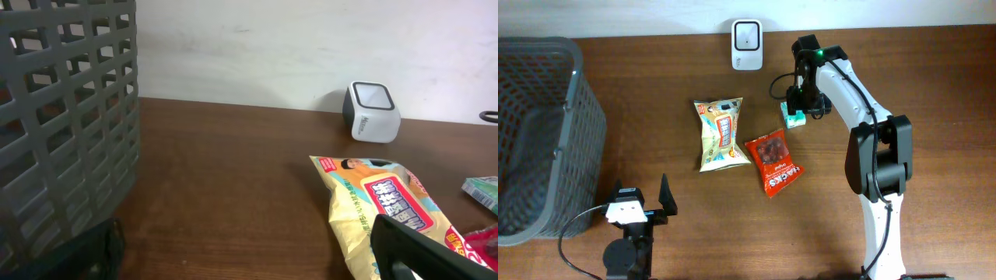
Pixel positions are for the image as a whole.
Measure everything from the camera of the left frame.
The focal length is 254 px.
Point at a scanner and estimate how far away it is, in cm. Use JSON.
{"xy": [373, 113], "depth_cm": 48.7}
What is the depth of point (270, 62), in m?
0.59
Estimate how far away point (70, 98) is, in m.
0.19
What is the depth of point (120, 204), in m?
0.33
